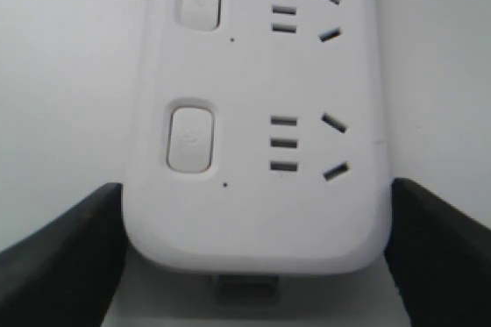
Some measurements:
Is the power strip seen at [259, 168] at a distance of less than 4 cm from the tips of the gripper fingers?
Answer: Yes.
